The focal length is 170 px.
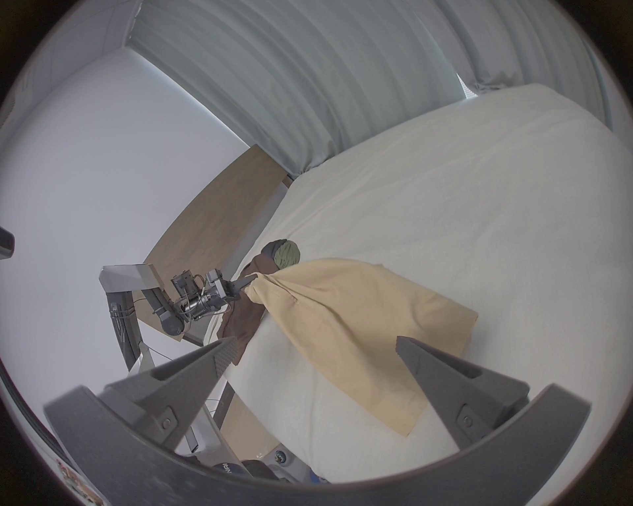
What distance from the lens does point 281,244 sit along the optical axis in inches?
27.97

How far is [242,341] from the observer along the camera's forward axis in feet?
1.713

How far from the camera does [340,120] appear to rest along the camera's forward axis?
0.974m

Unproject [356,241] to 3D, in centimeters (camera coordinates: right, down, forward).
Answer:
(11.2, -3.3, 47.2)

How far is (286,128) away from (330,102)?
389 mm

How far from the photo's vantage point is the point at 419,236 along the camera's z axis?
342 millimetres

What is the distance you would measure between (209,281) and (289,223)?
1.829 feet

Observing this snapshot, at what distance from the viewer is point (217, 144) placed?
1.102 m

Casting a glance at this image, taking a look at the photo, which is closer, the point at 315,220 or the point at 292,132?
the point at 315,220

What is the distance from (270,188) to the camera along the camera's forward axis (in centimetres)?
131.0

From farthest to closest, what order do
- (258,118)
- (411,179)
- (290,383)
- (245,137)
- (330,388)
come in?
(245,137) → (258,118) → (411,179) → (290,383) → (330,388)

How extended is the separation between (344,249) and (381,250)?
0.121m

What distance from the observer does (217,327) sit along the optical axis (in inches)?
28.82

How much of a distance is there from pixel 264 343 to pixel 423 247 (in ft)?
1.626

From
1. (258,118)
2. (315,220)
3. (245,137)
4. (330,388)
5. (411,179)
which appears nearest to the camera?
(330,388)

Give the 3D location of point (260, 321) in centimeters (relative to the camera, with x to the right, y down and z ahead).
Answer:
(-19.0, 23.1, 54.2)

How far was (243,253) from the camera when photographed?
3.664ft

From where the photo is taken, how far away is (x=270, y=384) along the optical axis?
358 mm

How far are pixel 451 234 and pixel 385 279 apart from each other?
0.608 feet

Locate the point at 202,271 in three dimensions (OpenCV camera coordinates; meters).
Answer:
(-0.667, 0.104, 0.889)

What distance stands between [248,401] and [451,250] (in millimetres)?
612

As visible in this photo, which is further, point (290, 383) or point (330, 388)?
point (290, 383)

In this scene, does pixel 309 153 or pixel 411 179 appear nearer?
pixel 411 179
